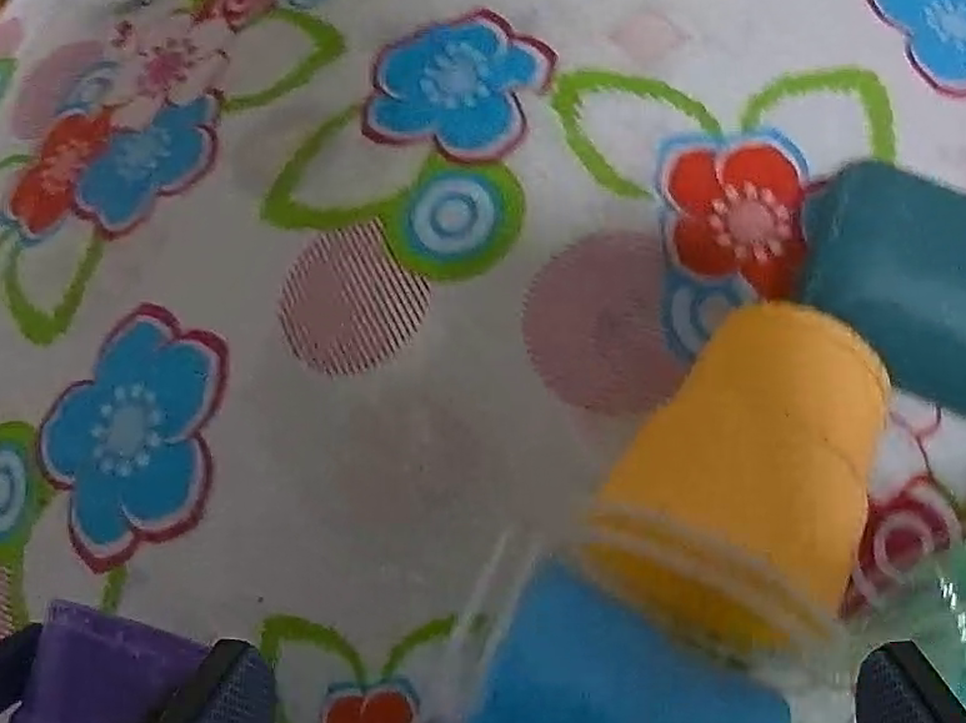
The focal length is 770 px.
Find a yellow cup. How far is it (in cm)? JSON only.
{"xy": [726, 522], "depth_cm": 15.4}
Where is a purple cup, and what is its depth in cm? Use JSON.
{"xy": [101, 674], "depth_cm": 16.9}
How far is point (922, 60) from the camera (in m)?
0.269
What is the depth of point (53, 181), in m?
0.282
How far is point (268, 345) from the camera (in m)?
0.248
